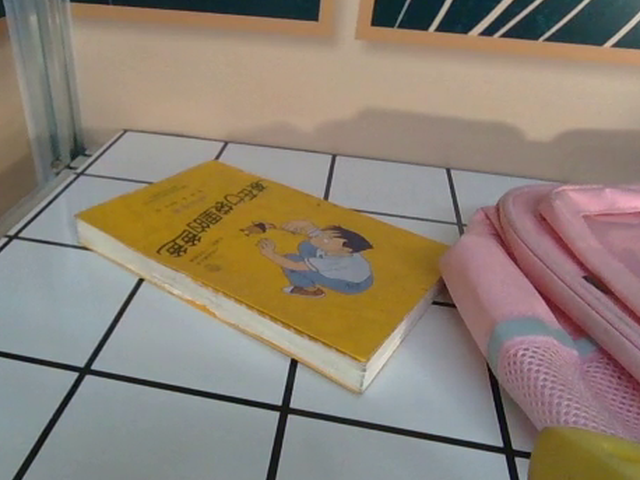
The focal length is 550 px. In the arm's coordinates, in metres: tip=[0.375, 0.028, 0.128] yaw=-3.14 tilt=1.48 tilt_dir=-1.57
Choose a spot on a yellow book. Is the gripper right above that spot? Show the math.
Yellow book: at (263, 258)
Going straight down, the gripper lands: below the picture
Error right in the picture ≈ 0.011 m
Error up in the picture ≈ 0.219 m
Picture right, in the arm's axes = (cos(yaw), sin(yaw)) = (cos(-3.14), sin(-3.14)) = (-1.000, -0.002)
Picture up, in the arm's axes = (-sin(yaw), cos(yaw)) = (0.002, -1.000)
Move = error right × picture right + error up × picture up = 0.011 × (-1.000, -0.002) + 0.219 × (0.002, -1.000) = (-0.011, -0.219) m
Goal = tip + move = (0.375, 0.028) + (-0.011, -0.219) = (0.364, -0.191) m
Length of the move = √((-0.011)² + (-0.219)²) = 0.219 m
Lined up (within 0.02 m)? 0.219 ≥ 0.02, so no
